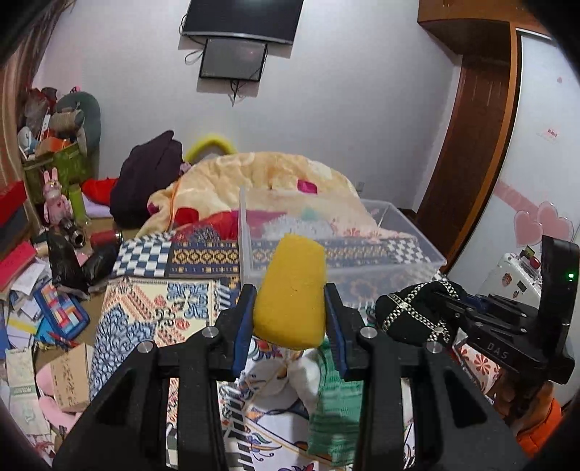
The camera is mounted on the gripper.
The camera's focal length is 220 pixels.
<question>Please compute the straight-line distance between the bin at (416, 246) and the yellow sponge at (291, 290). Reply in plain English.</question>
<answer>That's roughly 10.5 inches.</answer>
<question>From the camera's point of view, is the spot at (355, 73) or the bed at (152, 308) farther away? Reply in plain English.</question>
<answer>The spot at (355, 73) is the farther one.</answer>
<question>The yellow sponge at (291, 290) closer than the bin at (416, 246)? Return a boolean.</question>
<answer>True</answer>
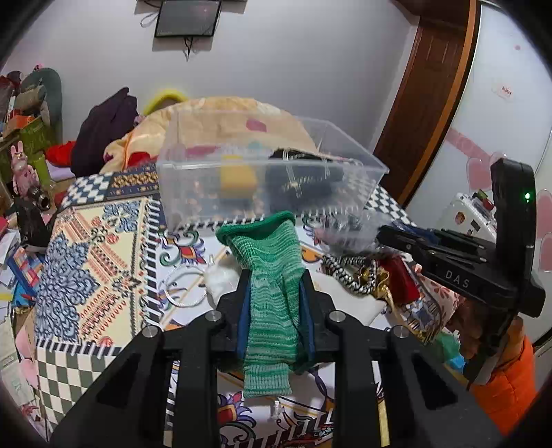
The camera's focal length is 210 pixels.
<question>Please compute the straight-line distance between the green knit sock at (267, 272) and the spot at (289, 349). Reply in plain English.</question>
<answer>That's roughly 1.8 inches.</answer>
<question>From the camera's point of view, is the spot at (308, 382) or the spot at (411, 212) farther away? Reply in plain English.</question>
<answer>The spot at (411, 212) is the farther one.</answer>
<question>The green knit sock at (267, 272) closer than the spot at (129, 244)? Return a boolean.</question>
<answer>True</answer>
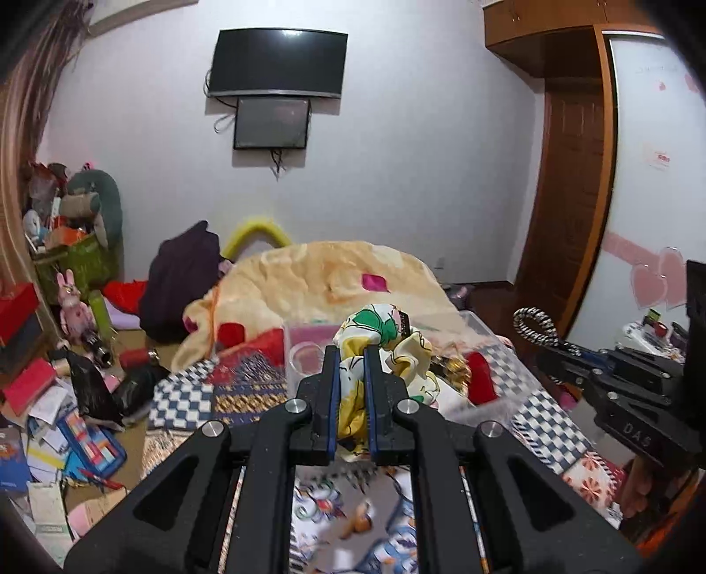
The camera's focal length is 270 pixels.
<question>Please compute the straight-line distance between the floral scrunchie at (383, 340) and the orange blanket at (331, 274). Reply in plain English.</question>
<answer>That's roughly 27.1 inches.</answer>
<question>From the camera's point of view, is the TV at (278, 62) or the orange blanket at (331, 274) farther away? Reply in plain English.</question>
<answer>The TV is the farther one.</answer>
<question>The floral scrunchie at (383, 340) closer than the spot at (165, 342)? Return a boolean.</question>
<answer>True</answer>
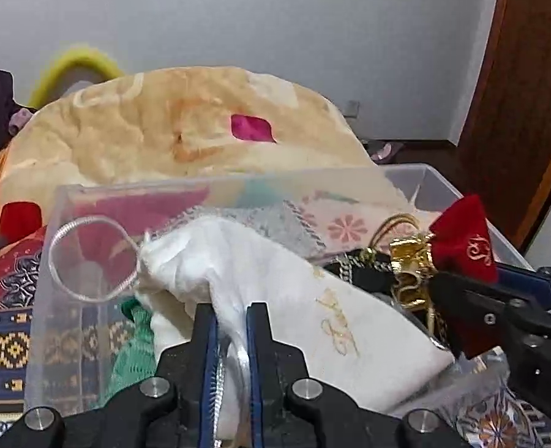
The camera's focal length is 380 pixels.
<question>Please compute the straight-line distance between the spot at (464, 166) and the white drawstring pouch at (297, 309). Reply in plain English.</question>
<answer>That's roughly 95.0 inches.</answer>
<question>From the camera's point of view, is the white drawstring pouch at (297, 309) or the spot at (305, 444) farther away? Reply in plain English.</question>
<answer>The white drawstring pouch at (297, 309) is the farther one.</answer>
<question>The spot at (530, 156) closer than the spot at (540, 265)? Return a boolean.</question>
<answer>False</answer>
